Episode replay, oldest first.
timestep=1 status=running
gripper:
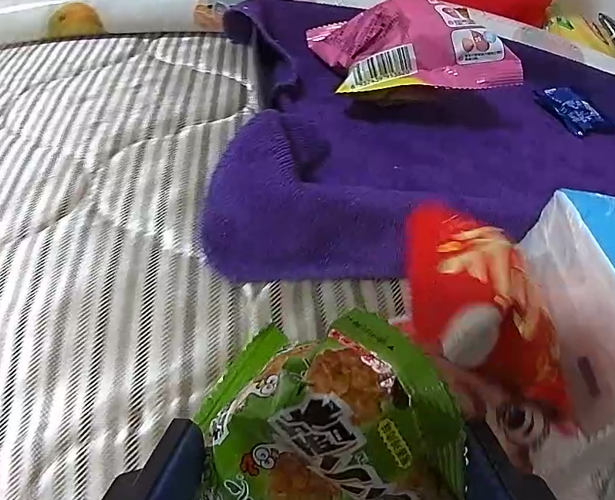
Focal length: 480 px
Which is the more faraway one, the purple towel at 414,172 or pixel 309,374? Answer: The purple towel at 414,172.
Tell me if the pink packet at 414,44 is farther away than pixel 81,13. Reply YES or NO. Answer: NO.
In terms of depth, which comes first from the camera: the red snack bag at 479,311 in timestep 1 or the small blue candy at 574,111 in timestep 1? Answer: The red snack bag.
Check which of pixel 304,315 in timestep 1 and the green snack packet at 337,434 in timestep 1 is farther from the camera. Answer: Pixel 304,315 in timestep 1.
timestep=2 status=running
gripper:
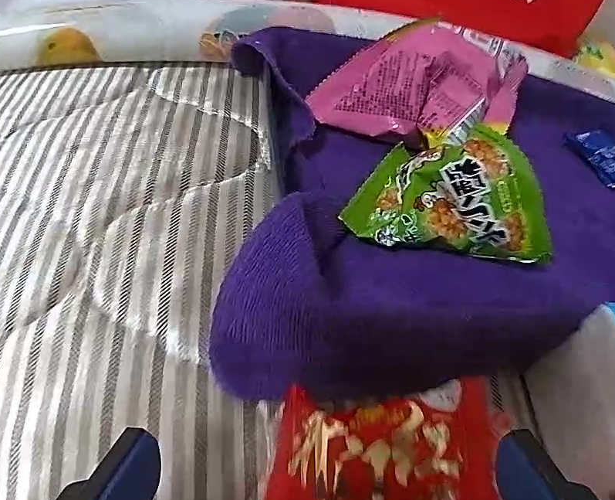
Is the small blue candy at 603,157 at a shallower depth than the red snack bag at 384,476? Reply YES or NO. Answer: NO.
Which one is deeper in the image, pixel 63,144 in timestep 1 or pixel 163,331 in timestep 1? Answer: Pixel 63,144 in timestep 1.
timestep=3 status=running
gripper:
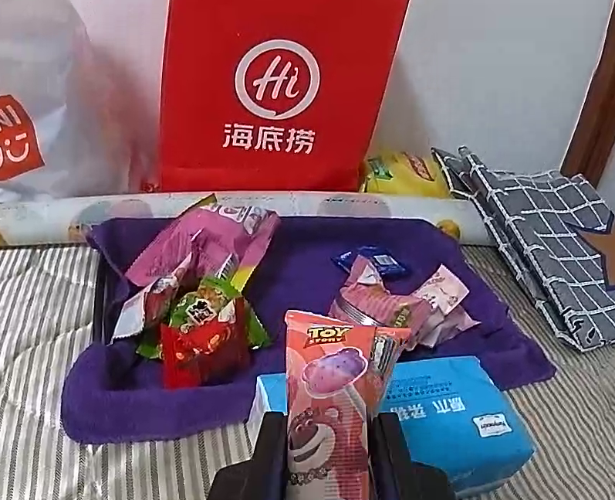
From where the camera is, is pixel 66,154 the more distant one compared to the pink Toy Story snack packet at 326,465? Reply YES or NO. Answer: YES.
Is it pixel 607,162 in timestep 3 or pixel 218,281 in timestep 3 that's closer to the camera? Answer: Pixel 218,281 in timestep 3.
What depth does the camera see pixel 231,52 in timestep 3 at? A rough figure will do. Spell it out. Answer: Forty-three centimetres.
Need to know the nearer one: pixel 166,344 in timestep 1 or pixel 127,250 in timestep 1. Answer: Pixel 166,344 in timestep 1.
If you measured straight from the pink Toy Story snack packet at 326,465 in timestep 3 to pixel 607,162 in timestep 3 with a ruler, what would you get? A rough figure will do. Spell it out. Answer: Eighty-three centimetres.
